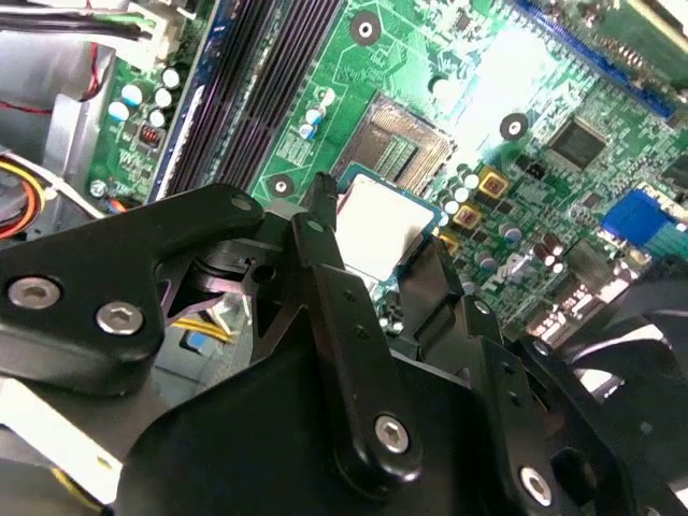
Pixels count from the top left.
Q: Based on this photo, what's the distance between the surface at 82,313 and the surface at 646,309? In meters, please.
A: That's roughly 0.182 meters.
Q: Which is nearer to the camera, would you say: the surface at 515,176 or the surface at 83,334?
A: The surface at 83,334.
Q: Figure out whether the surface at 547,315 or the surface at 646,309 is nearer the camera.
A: It's the surface at 646,309.
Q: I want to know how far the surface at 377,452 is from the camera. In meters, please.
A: That's 0.061 meters.
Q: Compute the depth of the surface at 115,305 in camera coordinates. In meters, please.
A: It's 0.067 meters away.
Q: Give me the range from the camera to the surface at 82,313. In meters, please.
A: 0.064 meters or so.
